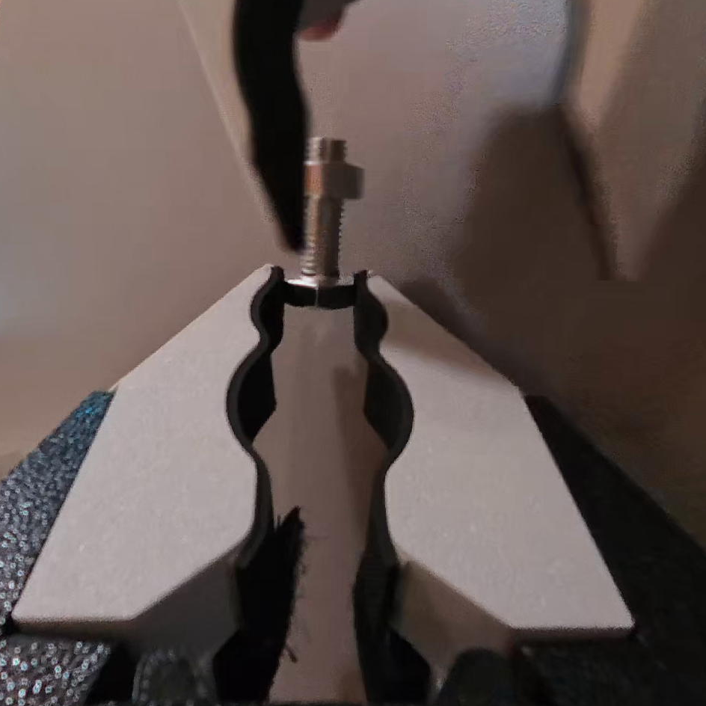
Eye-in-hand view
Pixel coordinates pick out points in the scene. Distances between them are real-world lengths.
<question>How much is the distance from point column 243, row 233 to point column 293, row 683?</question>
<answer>129 millimeters</answer>
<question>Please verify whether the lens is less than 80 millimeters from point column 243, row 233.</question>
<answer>nope</answer>
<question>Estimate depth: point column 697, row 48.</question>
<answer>70 millimeters</answer>
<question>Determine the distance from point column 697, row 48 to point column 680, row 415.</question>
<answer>63 millimeters</answer>
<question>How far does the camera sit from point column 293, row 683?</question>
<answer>152 millimeters</answer>
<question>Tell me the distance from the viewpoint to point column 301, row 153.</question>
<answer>116 millimeters</answer>
